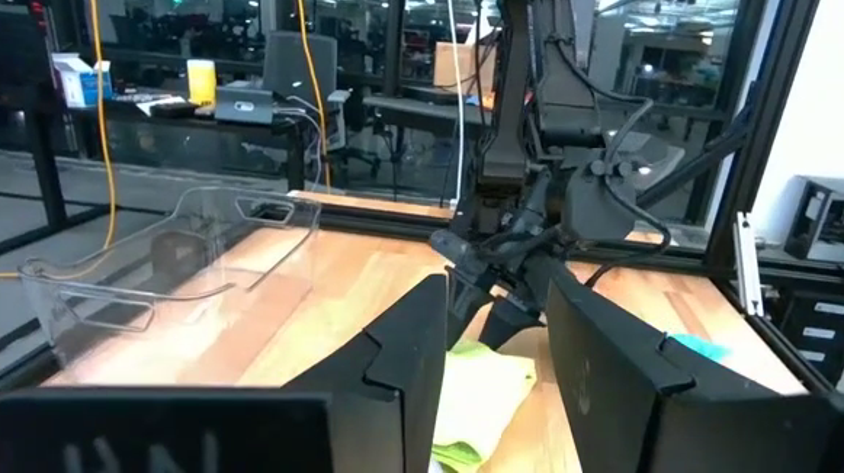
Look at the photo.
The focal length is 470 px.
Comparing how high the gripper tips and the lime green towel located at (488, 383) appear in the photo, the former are higher.
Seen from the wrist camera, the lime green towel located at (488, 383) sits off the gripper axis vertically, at 24.8 cm down.
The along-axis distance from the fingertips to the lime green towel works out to 27.1 cm.
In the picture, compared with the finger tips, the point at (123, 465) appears lower.
